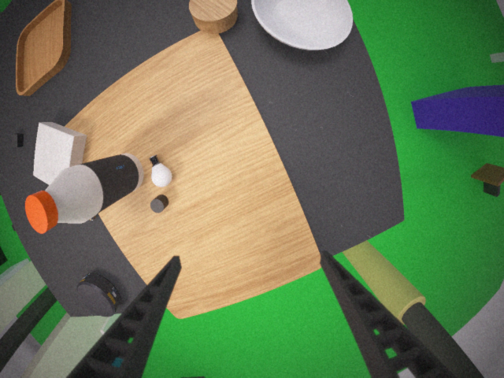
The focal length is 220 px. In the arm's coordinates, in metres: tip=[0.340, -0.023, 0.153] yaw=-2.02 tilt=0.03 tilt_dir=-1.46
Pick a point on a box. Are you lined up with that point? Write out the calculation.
Box: pixel (57, 150)
Where the gripper would land: (243, 175)
Error right in the image ≈ -0.260 m
Error up in the image ≈ 0.057 m
Image right, in the arm's axes = (cos(yaw), sin(yaw)) = (cos(-2.02), sin(-2.02)) = (-0.434, -0.901)
Image up, in the arm's axes = (-sin(yaw), cos(yaw)) = (0.901, -0.434)
Move = error right × image right + error up × image up = -0.260 × (-0.434, -0.901) + 0.057 × (0.901, -0.434) = (0.164, 0.210) m
New position = tip + move = (0.340, -0.023) + (0.164, 0.210) = (0.504, 0.187) m
Distance to move = √(0.164² + 0.210²) = 0.266 m
Lined up (within 0.02 m)? 0.266 ≥ 0.02, so no
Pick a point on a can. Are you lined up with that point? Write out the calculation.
Can: pixel (98, 294)
Where the gripper would land: (243, 175)
Error right in the image ≈ -0.255 m
Error up in the image ≈ -0.182 m
Image right, in the arm's axes = (cos(yaw), sin(yaw)) = (cos(-2.02), sin(-2.02)) = (-0.434, -0.901)
Image up, in the arm's axes = (-sin(yaw), cos(yaw)) = (0.901, -0.434)
Move = error right × image right + error up × image up = -0.255 × (-0.434, -0.901) + (-0.182) × (0.901, -0.434) = (-0.053, 0.309) m
New position = tip + move = (0.340, -0.023) + (-0.053, 0.309) = (0.287, 0.286) m
Distance to move = √((-0.053)² + 0.309²) = 0.314 m
Lined up (within 0.02 m)? 0.314 ≥ 0.02, so no
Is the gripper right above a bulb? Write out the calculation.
Bulb: pixel (160, 172)
Where the gripper would land: (243, 175)
Error right in the image ≈ -0.098 m
Error up in the image ≈ 0.013 m
Image right, in the arm's axes = (cos(yaw), sin(yaw)) = (cos(-2.02), sin(-2.02)) = (-0.434, -0.901)
Image up, in the arm's axes = (-sin(yaw), cos(yaw)) = (0.901, -0.434)
Move = error right × image right + error up × image up = -0.098 × (-0.434, -0.901) + 0.013 × (0.901, -0.434) = (0.054, 0.083) m
New position = tip + move = (0.340, -0.023) + (0.054, 0.083) = (0.394, 0.060) m
Distance to move = √(0.054² + 0.083²) = 0.099 m
Lined up (within 0.02 m)? 0.099 ≥ 0.02, so no
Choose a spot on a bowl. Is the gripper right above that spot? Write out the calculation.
Bowl: pixel (305, 21)
Where the gripper would land: (243, 175)
Error right in the image ≈ 0.085 m
Error up in the image ≈ 0.203 m
Image right, in the arm's axes = (cos(yaw), sin(yaw)) = (cos(-2.02), sin(-2.02)) = (-0.434, -0.901)
Image up, in the arm's axes = (-sin(yaw), cos(yaw)) = (0.901, -0.434)
Move = error right × image right + error up × image up = 0.085 × (-0.434, -0.901) + 0.203 × (0.901, -0.434) = (0.146, -0.165) m
New position = tip + move = (0.340, -0.023) + (0.146, -0.165) = (0.486, -0.188) m
Distance to move = √(0.146² + (-0.165)²) = 0.220 m
Lined up (within 0.02 m)? 0.220 ≥ 0.02, so no
